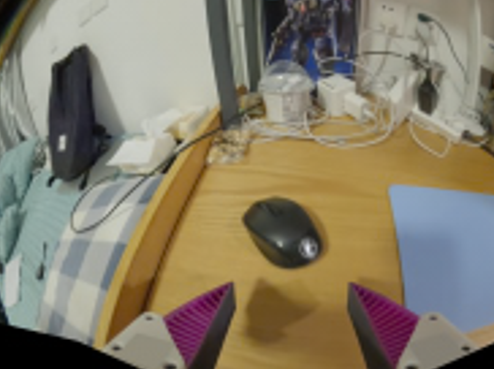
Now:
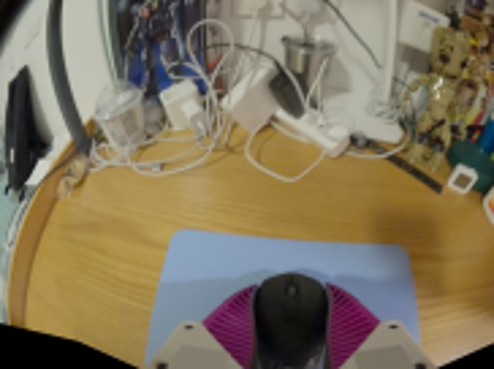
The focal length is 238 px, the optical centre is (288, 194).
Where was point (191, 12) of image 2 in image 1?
[348, 19]
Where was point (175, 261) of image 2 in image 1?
[400, 207]
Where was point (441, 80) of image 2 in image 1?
out of view
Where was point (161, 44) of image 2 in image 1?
[316, 40]
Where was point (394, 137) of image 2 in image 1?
[481, 132]
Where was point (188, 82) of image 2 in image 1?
[340, 77]
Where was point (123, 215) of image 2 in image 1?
[328, 177]
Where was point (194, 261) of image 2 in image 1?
[413, 205]
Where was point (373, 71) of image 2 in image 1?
[460, 85]
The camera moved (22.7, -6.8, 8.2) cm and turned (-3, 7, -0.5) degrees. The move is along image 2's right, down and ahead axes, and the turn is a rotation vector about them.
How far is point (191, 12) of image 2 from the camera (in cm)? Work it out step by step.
In image 1: (348, 19)
Lens distortion: too large to triangulate
Estimated depth ~ 26.2 cm
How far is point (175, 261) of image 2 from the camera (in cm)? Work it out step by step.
In image 1: (400, 207)
Lens distortion: too large to triangulate
Estimated depth ~ 22.0 cm
